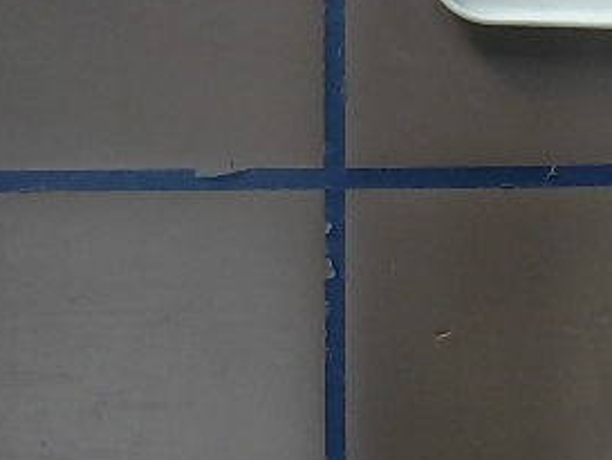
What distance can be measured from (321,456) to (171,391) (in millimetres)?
77

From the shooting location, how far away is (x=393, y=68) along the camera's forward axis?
0.48m

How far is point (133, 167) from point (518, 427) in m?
0.22

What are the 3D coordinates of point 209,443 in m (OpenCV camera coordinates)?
(-0.045, 0.100, 0.486)

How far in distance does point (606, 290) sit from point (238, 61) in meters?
0.20

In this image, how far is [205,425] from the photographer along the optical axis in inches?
19.12

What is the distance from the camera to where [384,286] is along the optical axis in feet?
1.59

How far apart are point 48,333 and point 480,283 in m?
0.20

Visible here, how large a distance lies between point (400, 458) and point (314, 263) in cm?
10.1

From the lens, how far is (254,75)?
48.3cm

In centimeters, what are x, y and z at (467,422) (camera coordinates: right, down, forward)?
(7.6, 9.1, 48.4)

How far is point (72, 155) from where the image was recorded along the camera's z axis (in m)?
0.48

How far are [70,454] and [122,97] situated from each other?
0.17 metres

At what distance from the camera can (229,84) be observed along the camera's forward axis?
483mm

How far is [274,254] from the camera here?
48.4 cm

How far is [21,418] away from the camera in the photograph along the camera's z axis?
1.596 ft

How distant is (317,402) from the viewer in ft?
1.59

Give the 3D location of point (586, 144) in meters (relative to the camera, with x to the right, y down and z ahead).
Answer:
(0.130, -0.039, 0.482)
